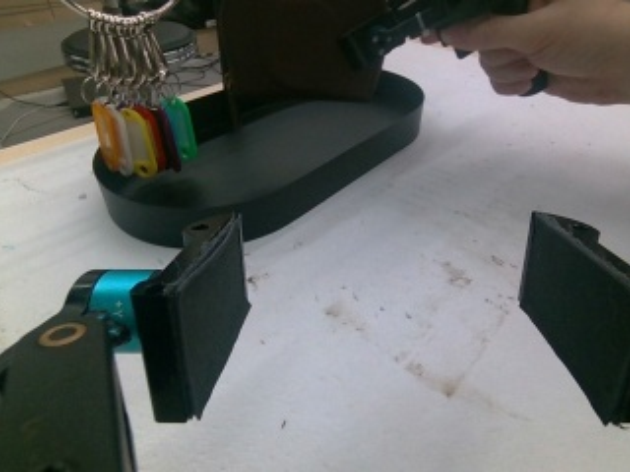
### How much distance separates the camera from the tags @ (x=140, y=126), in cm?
~28.0cm

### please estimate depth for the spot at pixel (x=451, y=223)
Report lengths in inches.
~11.1in

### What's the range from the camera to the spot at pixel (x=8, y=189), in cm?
~32.2cm

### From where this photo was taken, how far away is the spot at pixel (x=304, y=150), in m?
~0.364m

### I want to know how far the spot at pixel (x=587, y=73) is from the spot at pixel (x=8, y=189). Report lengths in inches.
~16.2in

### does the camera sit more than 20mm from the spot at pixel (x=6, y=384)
yes

